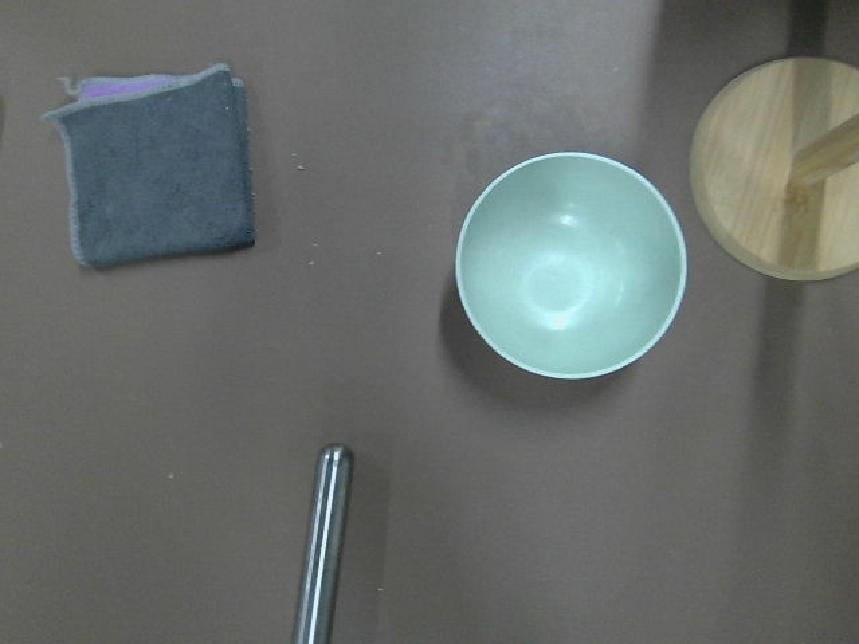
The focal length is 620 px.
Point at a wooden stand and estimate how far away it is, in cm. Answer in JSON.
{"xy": [773, 175], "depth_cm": 40.8}
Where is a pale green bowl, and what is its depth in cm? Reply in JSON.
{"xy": [571, 251], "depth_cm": 40.8}
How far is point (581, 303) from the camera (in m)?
0.405
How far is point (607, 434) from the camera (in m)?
0.409
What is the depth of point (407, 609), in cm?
40.4
